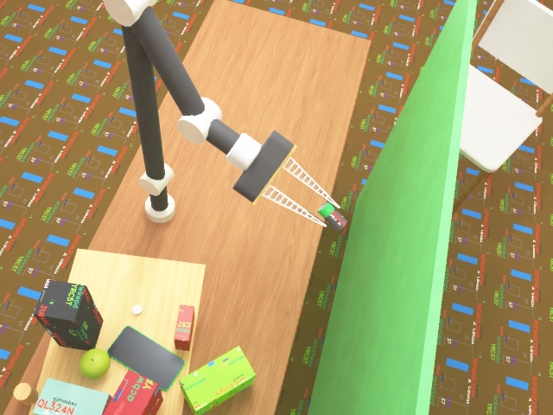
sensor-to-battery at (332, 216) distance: 929 mm.
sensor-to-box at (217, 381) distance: 1042 mm.
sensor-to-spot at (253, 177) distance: 902 mm.
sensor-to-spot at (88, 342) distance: 1061 mm.
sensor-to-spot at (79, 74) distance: 2648 mm.
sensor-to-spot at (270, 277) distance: 1254 mm.
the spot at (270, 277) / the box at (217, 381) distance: 293 mm.
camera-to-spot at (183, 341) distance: 1088 mm.
